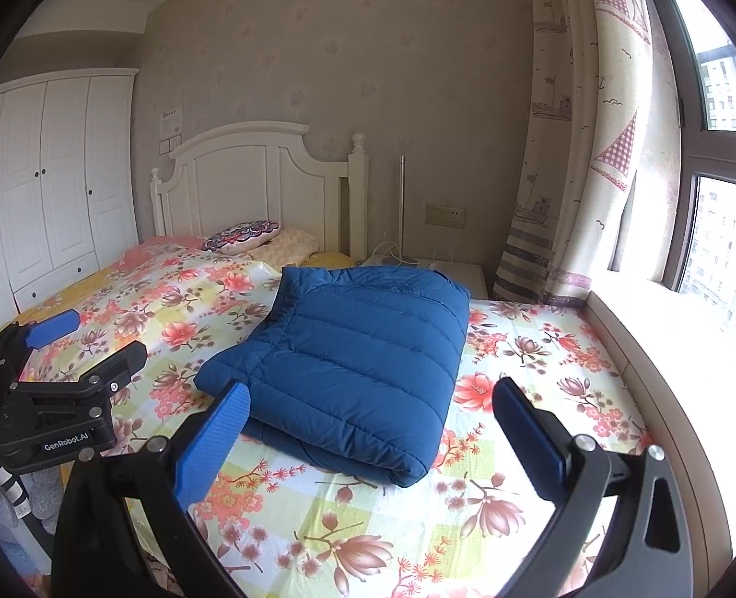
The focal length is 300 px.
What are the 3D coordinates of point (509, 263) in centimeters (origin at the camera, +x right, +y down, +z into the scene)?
(49.2, -12.2, 94.6)

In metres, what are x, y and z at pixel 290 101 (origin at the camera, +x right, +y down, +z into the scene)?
(-0.392, -0.990, 1.218)

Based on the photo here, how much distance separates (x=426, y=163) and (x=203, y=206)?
1.364m

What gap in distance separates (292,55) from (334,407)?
1.618 m

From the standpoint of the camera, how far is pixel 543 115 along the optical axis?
0.712m

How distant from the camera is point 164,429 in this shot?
32.6 centimetres

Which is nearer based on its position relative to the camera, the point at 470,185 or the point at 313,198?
the point at 470,185

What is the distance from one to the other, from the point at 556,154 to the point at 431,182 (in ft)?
1.951

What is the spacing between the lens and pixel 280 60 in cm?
112.2

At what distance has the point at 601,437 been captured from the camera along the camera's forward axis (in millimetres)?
289

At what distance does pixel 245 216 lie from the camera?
5.023ft

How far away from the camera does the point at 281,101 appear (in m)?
1.229

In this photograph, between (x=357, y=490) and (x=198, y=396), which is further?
(x=198, y=396)

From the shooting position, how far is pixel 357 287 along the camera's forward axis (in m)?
0.474

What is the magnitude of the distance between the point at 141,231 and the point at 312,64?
1.887 m

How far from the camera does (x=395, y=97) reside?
42.87 inches

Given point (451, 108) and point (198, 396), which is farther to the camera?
point (451, 108)

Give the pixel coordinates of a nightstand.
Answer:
[449,271]
